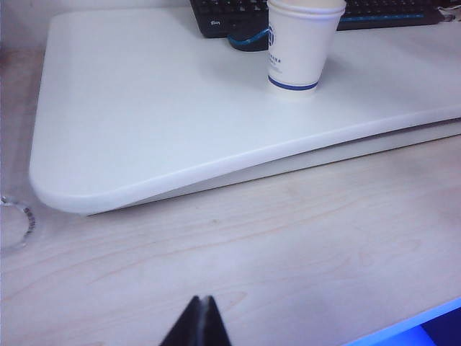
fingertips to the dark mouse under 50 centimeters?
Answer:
yes
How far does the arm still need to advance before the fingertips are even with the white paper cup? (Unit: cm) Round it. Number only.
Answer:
25
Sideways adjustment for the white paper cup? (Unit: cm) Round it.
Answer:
7 right
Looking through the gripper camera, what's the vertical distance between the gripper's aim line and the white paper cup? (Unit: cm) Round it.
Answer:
5 up
